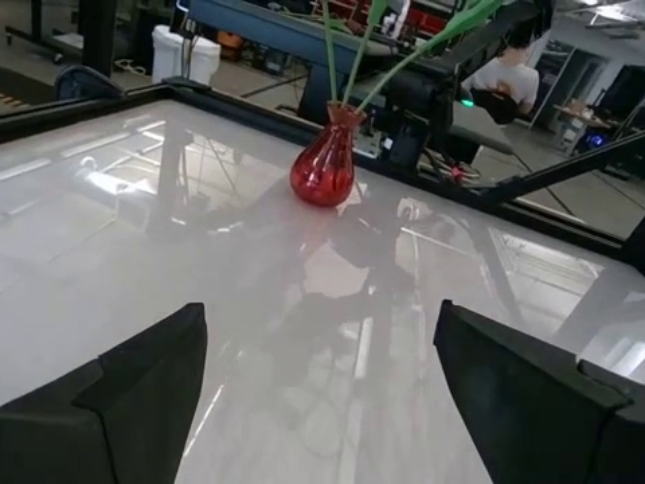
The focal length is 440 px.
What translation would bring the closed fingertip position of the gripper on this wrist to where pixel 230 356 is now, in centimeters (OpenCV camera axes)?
(-5.3, 4.5, 13.2)

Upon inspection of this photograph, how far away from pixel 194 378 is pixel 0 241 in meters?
0.242

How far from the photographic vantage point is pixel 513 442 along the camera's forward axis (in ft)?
0.261

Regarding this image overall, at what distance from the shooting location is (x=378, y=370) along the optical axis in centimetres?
27.6

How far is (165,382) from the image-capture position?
7.6 centimetres

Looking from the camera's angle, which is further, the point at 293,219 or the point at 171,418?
the point at 293,219

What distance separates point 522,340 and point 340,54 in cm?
86.6

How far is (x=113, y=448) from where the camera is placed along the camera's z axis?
58 mm

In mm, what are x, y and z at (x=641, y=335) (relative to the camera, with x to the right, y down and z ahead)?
(314, 92, 453)

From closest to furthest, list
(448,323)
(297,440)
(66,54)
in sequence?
1. (448,323)
2. (297,440)
3. (66,54)

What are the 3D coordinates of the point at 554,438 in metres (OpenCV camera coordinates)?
(0.036, 0.031, 0.070)

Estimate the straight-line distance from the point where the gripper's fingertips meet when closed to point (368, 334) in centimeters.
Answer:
20.1

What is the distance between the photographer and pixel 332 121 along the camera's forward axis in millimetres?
441

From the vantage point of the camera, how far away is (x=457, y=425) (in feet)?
0.844

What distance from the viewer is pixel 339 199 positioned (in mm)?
459

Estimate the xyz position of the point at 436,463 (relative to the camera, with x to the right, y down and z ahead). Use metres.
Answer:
(0.058, 0.114, 0.228)

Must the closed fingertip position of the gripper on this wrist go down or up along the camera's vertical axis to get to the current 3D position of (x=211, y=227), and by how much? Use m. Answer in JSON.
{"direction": "up", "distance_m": 0.032}

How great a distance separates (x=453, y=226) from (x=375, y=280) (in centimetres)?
21.9

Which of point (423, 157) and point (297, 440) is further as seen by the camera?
point (423, 157)

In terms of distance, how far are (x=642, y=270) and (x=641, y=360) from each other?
284mm

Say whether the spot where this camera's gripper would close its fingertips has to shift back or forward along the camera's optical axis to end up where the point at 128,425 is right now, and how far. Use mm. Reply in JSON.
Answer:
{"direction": "back", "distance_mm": 48}

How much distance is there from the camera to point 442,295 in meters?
0.389

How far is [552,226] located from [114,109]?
60.9cm

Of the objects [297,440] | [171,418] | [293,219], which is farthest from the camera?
[293,219]

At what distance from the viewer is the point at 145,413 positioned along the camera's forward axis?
0.068 meters

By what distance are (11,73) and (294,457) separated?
140.80 inches
